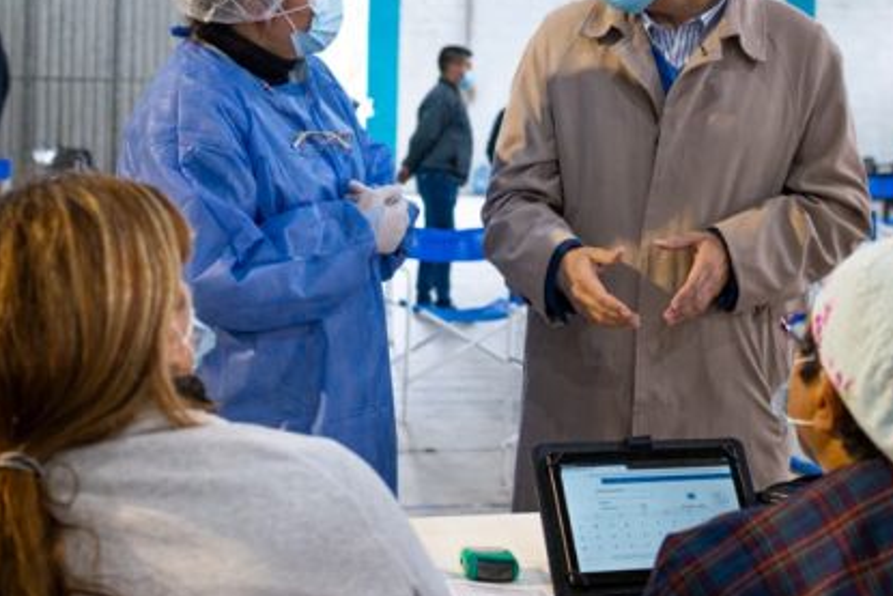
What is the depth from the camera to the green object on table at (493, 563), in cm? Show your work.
Edge pixels: (460, 564), (519, 566)
Physical span parallel to the image plane: about 7.4 cm
Span in pixels = sqrt((519 - 460)^2 + (566 - 564)^2) = 59 px
Focal length: about 1430 px
Depth = focal length * physical span / span in pixels = 1430 * 7.4 / 59 = 179.4 cm
